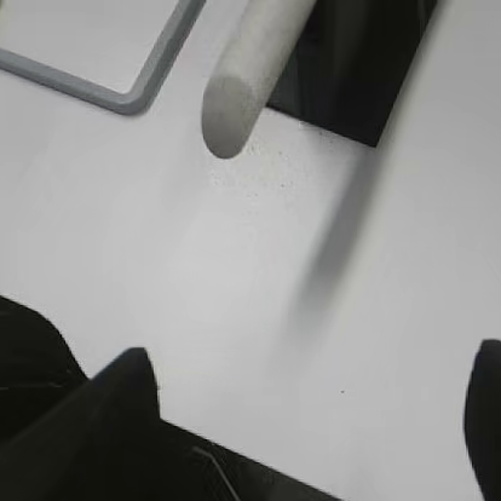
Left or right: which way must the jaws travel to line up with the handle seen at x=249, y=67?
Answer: left
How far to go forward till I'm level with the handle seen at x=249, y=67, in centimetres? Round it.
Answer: about 8 centimetres
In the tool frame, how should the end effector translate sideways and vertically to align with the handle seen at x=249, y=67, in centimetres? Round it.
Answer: 2 centimetres to the left; 6 centimetres up
